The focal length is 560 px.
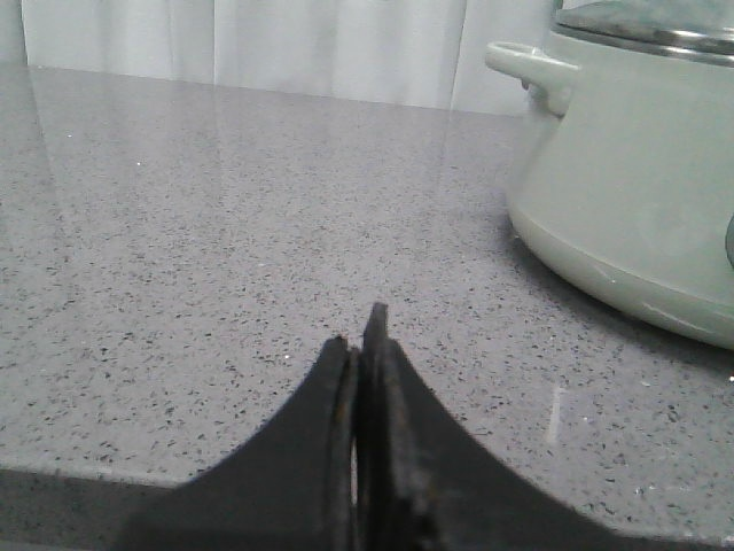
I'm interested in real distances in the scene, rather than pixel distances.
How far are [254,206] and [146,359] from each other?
18.0 cm

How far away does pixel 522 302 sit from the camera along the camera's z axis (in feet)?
1.008

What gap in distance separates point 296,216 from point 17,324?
0.182 m

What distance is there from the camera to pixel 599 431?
0.727 feet

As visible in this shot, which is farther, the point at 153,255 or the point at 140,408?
the point at 153,255

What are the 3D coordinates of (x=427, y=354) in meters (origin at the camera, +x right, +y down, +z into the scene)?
(0.027, 0.048, 0.257)

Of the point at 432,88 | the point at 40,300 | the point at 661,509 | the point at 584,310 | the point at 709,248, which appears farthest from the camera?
the point at 432,88

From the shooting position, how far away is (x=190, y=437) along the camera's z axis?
0.200 m

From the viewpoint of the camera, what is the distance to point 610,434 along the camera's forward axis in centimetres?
22.0

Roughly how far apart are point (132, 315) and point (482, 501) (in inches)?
9.30

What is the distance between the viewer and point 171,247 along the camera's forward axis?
33.1 centimetres

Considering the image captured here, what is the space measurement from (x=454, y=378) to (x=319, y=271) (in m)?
0.110

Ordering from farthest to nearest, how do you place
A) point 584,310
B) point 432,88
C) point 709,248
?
point 432,88, point 584,310, point 709,248

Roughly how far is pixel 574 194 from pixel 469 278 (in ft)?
0.252

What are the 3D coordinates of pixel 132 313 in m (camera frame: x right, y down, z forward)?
(-0.111, 0.030, 0.266)

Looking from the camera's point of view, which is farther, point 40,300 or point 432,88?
point 432,88

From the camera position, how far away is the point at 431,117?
713 mm

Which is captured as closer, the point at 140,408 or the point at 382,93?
the point at 140,408

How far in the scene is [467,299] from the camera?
30.6cm

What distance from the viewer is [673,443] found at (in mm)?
218

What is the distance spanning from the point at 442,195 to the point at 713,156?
23.6cm

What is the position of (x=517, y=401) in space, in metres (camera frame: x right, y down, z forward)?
(0.062, 0.062, 0.233)

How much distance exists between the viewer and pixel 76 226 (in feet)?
1.130
